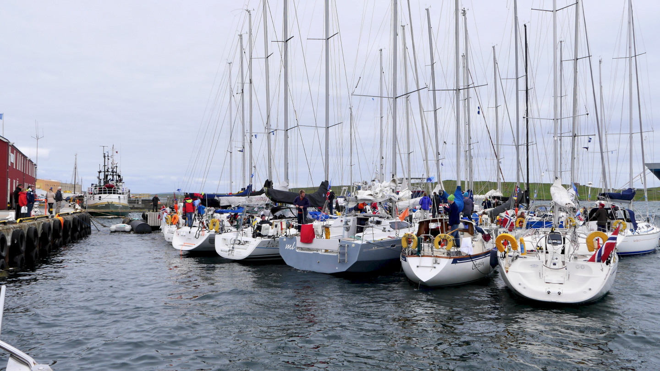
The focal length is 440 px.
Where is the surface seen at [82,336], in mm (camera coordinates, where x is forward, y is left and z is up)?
(8852, 5024, -3063)

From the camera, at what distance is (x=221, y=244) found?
18.8m

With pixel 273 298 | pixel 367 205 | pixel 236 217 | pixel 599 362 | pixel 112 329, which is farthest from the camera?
pixel 367 205

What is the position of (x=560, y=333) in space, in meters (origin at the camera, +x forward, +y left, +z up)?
(8.96, -4.74, -3.03)

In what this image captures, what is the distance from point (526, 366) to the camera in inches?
290

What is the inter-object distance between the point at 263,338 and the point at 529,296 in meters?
6.67

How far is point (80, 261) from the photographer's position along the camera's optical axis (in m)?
19.8

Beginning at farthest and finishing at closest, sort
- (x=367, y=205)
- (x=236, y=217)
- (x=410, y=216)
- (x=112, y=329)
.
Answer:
(x=367, y=205) > (x=236, y=217) > (x=410, y=216) > (x=112, y=329)

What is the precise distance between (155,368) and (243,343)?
1699 millimetres

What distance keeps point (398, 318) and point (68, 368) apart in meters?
6.57

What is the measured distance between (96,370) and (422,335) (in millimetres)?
5985

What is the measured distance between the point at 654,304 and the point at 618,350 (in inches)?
182

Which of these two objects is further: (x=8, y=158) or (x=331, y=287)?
(x=8, y=158)

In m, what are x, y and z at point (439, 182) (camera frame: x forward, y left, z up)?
(18.45, -4.62, 0.15)

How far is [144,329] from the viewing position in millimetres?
9375

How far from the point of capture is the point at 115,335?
890 cm

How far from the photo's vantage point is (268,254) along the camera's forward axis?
18.2 meters

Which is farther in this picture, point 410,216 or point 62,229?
point 62,229

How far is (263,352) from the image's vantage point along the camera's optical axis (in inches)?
315

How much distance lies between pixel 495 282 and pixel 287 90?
13260mm

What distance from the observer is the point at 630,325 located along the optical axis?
9.59 metres

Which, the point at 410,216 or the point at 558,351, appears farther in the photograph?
the point at 410,216

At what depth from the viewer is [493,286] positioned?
13531 mm
